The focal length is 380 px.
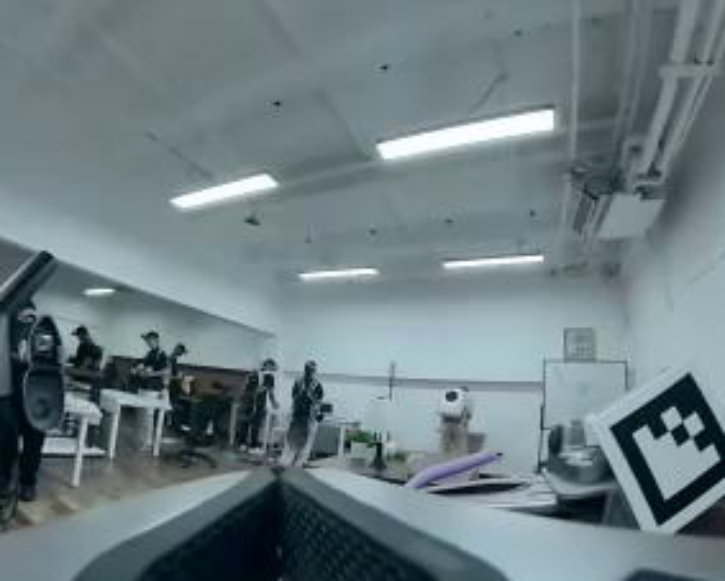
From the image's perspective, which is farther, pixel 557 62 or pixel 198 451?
pixel 198 451

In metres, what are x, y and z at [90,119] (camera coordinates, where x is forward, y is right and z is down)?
(3.223, -2.805, -1.875)

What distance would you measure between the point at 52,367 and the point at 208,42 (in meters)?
2.775

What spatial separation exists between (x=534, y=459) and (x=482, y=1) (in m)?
5.268

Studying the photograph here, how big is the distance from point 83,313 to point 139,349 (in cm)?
108.4

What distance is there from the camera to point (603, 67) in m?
2.727

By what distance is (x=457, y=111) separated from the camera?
332.2 cm

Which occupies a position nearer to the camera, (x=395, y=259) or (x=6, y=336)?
(x=6, y=336)

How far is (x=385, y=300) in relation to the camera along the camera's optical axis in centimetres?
606.3

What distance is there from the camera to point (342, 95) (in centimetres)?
320.1

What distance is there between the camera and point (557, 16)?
7.782ft

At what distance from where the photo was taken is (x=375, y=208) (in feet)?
15.809

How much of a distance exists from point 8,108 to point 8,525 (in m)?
3.886

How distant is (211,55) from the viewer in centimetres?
273.1

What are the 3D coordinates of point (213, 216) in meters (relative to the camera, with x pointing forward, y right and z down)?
(5.051, -2.048, -1.055)

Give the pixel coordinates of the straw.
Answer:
(447, 469)

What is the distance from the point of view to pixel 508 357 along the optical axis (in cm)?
548.3

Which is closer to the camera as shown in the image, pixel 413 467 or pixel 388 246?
pixel 413 467
